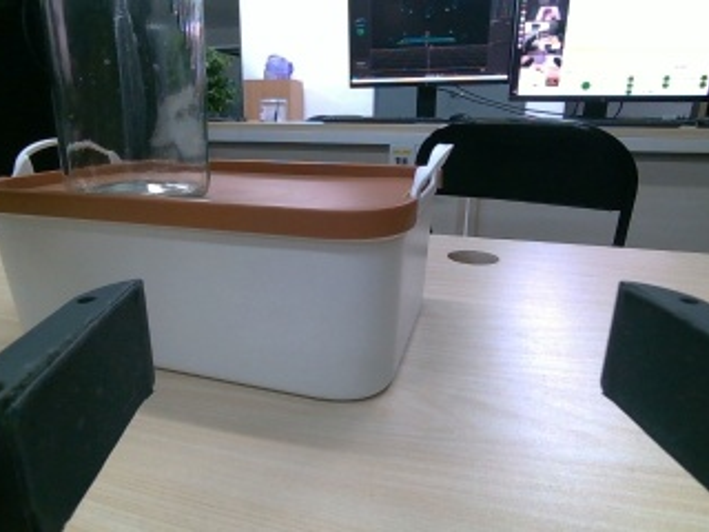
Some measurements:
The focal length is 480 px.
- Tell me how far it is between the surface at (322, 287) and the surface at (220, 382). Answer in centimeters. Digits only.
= 9.7
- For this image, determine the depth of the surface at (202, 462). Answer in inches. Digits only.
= 8.4
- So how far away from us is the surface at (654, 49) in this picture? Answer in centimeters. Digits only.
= 156.2
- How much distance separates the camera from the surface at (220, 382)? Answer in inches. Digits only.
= 10.9
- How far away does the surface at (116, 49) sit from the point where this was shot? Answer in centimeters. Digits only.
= 22.6
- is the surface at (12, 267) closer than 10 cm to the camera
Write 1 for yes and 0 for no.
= 0
